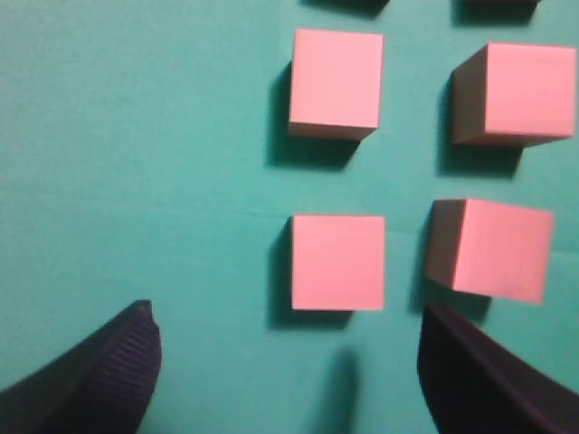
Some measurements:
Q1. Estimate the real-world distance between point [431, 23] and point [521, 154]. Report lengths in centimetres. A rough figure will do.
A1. They're about 6 cm apart.

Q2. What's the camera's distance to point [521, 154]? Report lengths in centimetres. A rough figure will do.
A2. Looks like 18 cm.

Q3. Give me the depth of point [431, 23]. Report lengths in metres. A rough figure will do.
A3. Somewhere near 0.18 m.

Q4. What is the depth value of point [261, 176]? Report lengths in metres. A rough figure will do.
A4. 0.18 m, roughly.

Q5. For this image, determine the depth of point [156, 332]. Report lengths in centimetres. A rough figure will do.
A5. Its depth is about 11 cm.

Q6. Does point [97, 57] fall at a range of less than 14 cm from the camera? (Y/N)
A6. N

